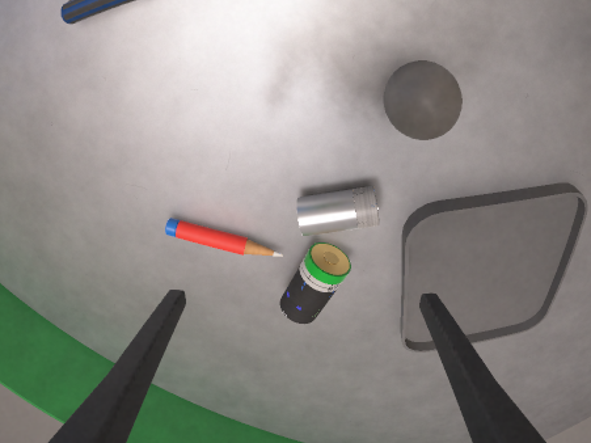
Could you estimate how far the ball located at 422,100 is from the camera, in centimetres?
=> 14.9 centimetres
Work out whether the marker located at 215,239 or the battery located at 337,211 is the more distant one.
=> The marker
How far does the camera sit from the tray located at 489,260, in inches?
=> 10.1 inches
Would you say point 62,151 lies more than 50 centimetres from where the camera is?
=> Nope
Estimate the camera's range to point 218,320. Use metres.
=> 0.331 metres
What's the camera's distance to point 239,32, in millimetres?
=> 173 millimetres
